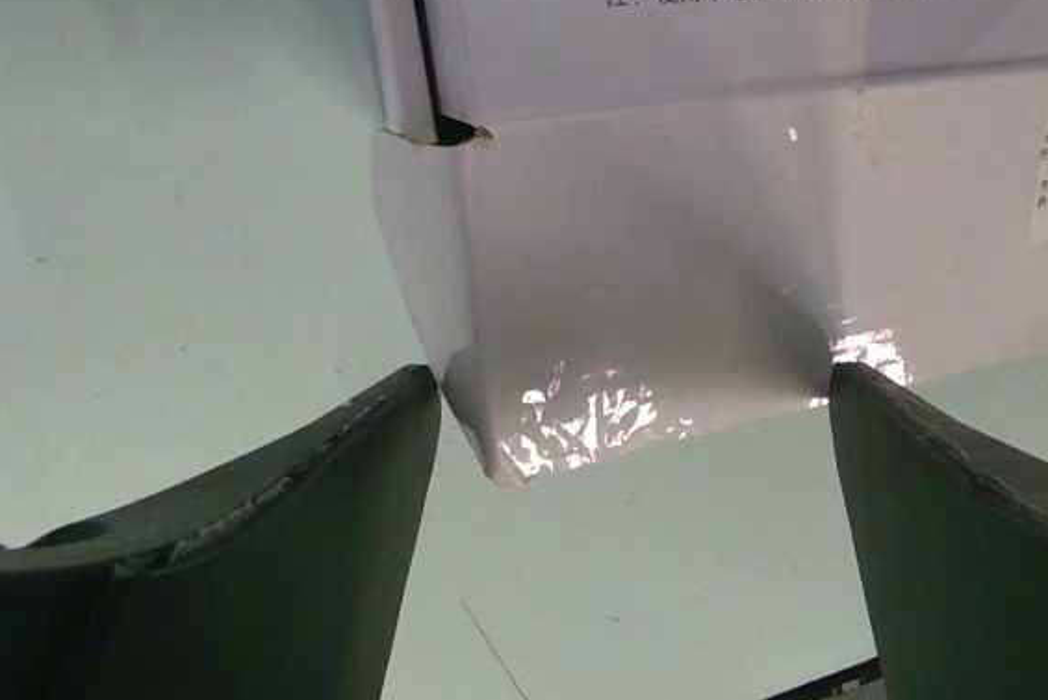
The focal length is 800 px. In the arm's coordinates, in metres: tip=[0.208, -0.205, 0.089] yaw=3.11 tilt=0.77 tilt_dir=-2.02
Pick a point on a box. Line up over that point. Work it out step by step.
Box: at (887, 106)
Where the gripper would land: (631, 386)
Error right in the image ≈ 0.039 m
Error up in the image ≈ 0.051 m
Image right, in the arm's axes = (cos(yaw), sin(yaw)) = (cos(3.11), sin(3.11)) = (-1.000, 0.032)
Image up, in the arm's axes = (-sin(yaw), cos(yaw)) = (-0.032, -1.000)
Move = error right × image right + error up × image up = 0.039 × (-1.000, 0.032) + 0.051 × (-0.032, -1.000) = (-0.041, -0.050) m
New position = tip + move = (0.208, -0.205) + (-0.041, -0.050) = (0.167, -0.255) m
Length of the move = √((-0.041)² + (-0.050)²) = 0.065 m
Lined up before moving (within 0.02 m)? 0.065 ≥ 0.02, so no
